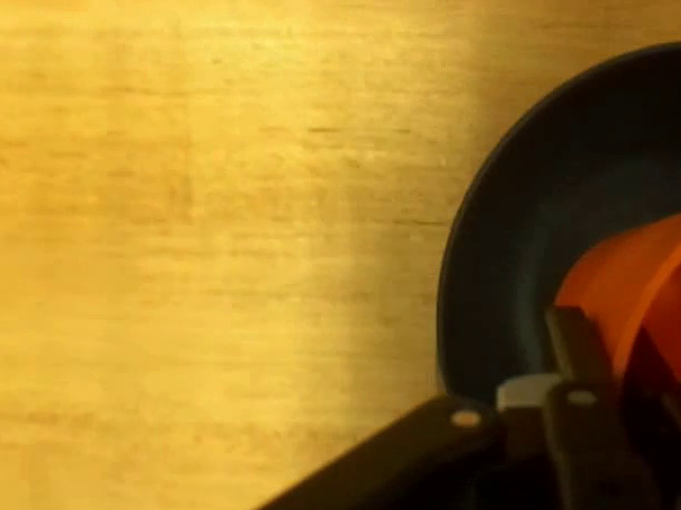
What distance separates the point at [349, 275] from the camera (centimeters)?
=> 32
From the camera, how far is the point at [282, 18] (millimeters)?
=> 320
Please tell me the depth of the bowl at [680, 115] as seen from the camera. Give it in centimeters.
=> 27
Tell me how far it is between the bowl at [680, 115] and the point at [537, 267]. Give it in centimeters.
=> 7
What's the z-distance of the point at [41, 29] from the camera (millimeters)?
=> 331
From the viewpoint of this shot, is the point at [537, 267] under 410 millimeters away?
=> yes
